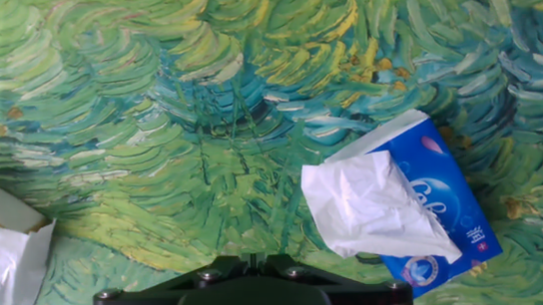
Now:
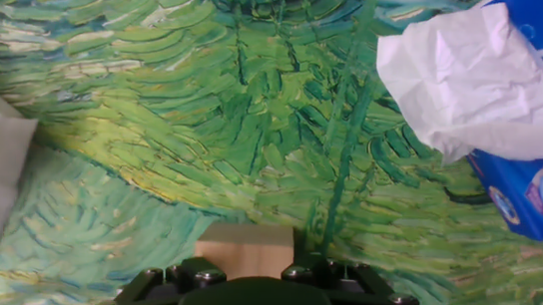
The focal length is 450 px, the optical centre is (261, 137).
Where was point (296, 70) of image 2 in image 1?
[247, 173]
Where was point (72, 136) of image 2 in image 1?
[82, 227]
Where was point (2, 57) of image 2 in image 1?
[19, 171]
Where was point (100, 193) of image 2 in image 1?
[108, 266]
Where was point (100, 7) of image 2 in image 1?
[92, 132]
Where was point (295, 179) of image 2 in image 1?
[250, 250]
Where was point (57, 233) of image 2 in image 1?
[80, 294]
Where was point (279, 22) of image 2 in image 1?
[232, 139]
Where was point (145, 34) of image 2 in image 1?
[130, 151]
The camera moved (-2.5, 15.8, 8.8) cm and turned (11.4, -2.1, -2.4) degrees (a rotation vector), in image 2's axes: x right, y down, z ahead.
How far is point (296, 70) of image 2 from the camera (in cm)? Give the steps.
Match in image 1: (247, 173)
Lens distortion: small
With the camera's turn undone = (247, 173) rotated by (-11.4, 2.1, 2.4) degrees = (260, 265)
Parallax in y = 265 - 70 = 195 px
Pixels from centre = 265 - 137 = 128 px
Depth = (focal length * move down - pixels from centre * move ahead) / parallax = (450 * 15.8 - 128 * 8.8) / 195 = (7110 - 1126.4) / 195 = 5983.6 / 195 = 30.7 cm
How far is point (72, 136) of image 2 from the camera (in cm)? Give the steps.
Match in image 1: (82, 227)
Lens distortion: small
With the camera's turn undone = (82, 227) rotated by (-11.4, 2.1, 2.4) degrees = (85, 315)
Parallax in y = 315 - 136 = 179 px
Pixels from centre = 315 - 137 = 178 px
Depth = (focal length * move down - pixels from centre * move ahead) / parallax = (450 * 15.8 - 178 * 8.8) / 179 = (7110 - 1566.4) / 179 = 5543.6 / 179 = 31.0 cm
